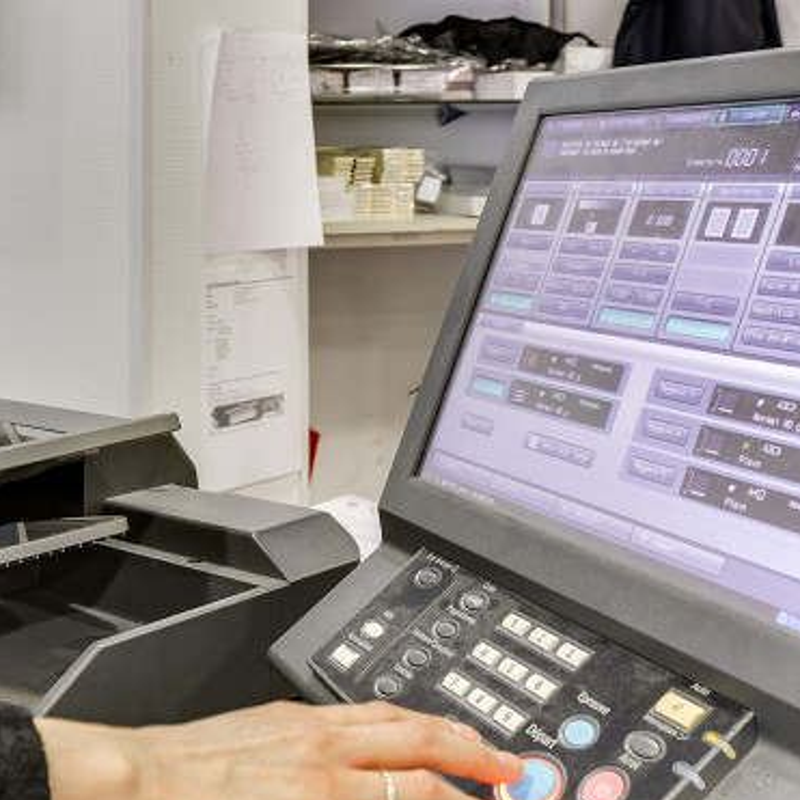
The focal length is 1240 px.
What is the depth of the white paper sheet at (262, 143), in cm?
149.5
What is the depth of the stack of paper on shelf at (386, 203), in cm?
229.7
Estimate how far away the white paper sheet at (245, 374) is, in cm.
158.0
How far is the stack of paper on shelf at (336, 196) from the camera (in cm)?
215.2
